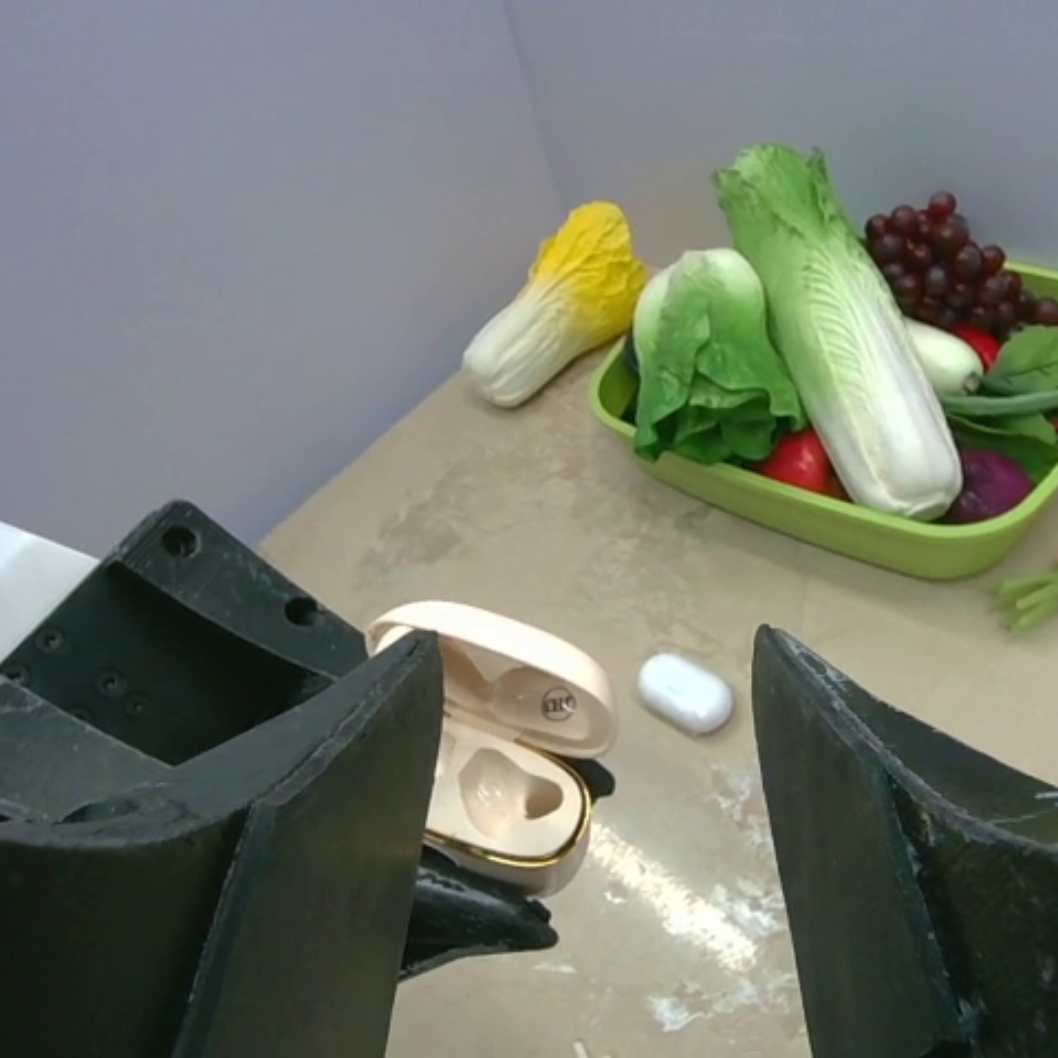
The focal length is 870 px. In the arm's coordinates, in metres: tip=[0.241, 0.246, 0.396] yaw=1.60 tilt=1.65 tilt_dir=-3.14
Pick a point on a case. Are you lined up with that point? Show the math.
Case: pixel (521, 801)
Going straight down, the gripper lands at: (620, 708)
Gap right in the image ≈ -0.022 m
Gap up in the image ≈ -0.011 m
Image right, in the arm's axes = (cos(yaw), sin(yaw)) = (cos(1.60), sin(1.60)) = (-0.029, 1.000)
Image up, in the arm's axes = (-sin(yaw), cos(yaw)) = (-1.000, -0.029)
Move = gap right · image right + gap up · image up = -0.022 · (-0.029, 1.000) + (-0.011) · (-1.000, -0.029) = (0.012, -0.022) m
Goal = tip + move = (0.241, 0.246) + (0.012, -0.022) = (0.253, 0.224) m
Distance to move = √(0.012² + (-0.022)²) = 0.025 m
Lined up (within 0.02 m)? 0.025 ≥ 0.02, so no
